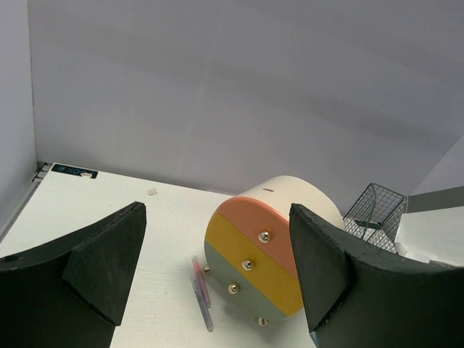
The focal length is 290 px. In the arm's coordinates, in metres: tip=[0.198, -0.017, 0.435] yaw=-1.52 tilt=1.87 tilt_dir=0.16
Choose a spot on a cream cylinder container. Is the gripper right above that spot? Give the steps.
Cream cylinder container: pixel (261, 254)
Going straight down, the gripper lands: below the picture
Gap right in the picture ~ 0.156 m
Gap up in the picture ~ 0.234 m
Picture right, in the arm's axes = (cos(yaw), sin(yaw)) = (cos(-1.52), sin(-1.52)) = (0.051, -0.999)
Picture up, in the arm's axes = (-sin(yaw), cos(yaw)) = (0.999, 0.051)
Move = gap right * picture right + gap up * picture up = 0.156 * (0.051, -0.999) + 0.234 * (0.999, 0.051) = (0.242, -0.144) m
Goal = tip + move = (0.198, -0.017) + (0.242, -0.144) = (0.440, -0.161) m
Distance to move = sqrt(0.242**2 + (-0.144)**2) = 0.282 m
Lined up (within 0.02 m)? 0.282 >= 0.02, so no
